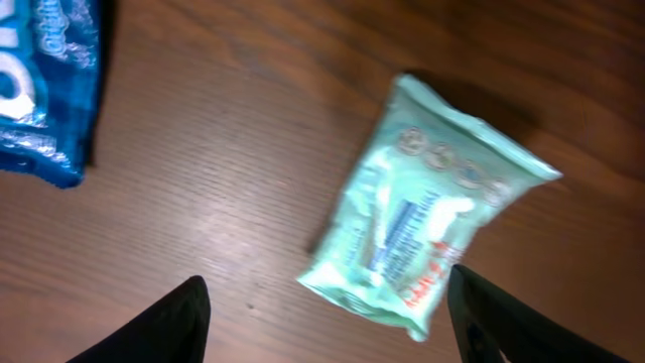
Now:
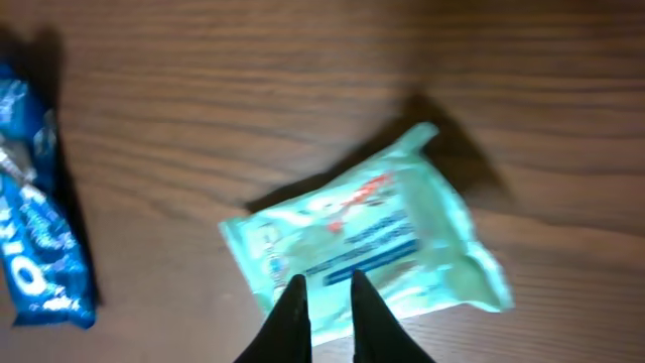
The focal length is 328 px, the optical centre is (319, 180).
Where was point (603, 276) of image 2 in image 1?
[629, 222]
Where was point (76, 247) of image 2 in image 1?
[92, 71]
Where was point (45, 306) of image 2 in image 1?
[16, 140]
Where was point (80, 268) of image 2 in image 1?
[86, 104]
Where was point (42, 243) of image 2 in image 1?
[50, 45]
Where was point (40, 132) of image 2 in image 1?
out of view
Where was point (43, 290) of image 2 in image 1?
[26, 116]
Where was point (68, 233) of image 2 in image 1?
[90, 47]
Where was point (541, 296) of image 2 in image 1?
[580, 232]
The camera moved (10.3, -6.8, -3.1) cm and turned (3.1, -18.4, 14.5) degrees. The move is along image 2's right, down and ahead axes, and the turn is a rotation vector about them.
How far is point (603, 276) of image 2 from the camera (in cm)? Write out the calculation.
In image 1: (629, 222)
Lens distortion: small
With the camera's turn undone = (629, 222) rotated by (-3.1, 18.4, -14.5) degrees = (935, 127)
Shift in x = 935 - 603 = 332 px
Pixels from centre = 935 - 319 = 616 px
Depth = (focal length · move right - pixels from centre · move ahead) / shift = (328 · 10.3 - 616 · (-3.1)) / 332 = (3378.4 - (-1909.6)) / 332 = 5288 / 332 = 15.9 cm
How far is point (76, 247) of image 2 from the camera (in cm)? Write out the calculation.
In image 1: (92, 71)
Lens distortion: small
With the camera's turn undone = (92, 71) rotated by (-3.1, 18.4, -14.5) degrees = (210, 143)
Shift in x = 210 - 76 = 134 px
Pixels from centre = 210 - 319 = -109 px
Depth = (focal length · move right - pixels from centre · move ahead) / shift = (328 · 10.3 - (-109) · (-3.1)) / 134 = (3378.4 - 337.9) / 134 = 3040.5 / 134 = 22.7 cm
